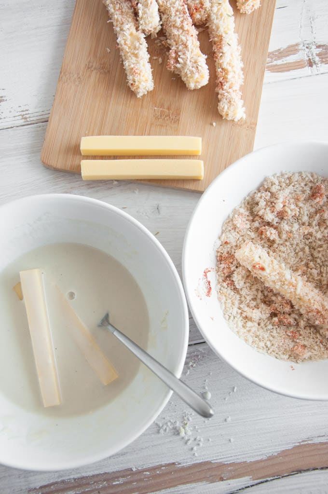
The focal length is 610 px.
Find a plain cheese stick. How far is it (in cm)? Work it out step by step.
Pixel: (41, 335)
Opposite edges: (29, 270), (53, 405)
Size in the image = √((53 − 29)² + (405 − 270)²) = 137 px
Actual size ≈ 10.8 cm
Depth = focal length × actual size / size in the image = 610 × 10.8 / 137 = 48.1 cm
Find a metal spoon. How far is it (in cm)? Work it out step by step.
Pixel: (161, 372)
Opposite edges: (102, 319), (211, 416)
Size in the image = √((211 − 102)² + (416 − 319)²) = 146 px
Actual size ≈ 10.1 cm
Depth = focal length × actual size / size in the image = 610 × 10.1 / 146 = 42.2 cm
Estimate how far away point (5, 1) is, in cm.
55.2
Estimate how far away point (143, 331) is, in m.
0.484
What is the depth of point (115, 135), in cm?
52.5
